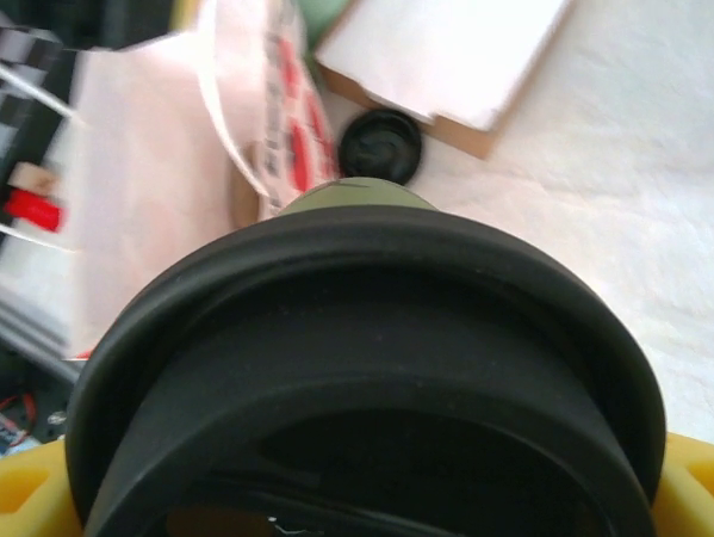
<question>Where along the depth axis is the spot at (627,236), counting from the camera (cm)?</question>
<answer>45.4</answer>
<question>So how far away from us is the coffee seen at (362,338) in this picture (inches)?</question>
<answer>1.9</answer>
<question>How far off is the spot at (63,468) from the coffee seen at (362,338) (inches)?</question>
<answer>2.0</answer>
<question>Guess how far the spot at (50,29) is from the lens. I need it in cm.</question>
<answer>22.9</answer>
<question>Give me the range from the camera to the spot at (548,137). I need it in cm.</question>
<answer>48.5</answer>
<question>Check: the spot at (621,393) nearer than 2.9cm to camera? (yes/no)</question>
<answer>No</answer>
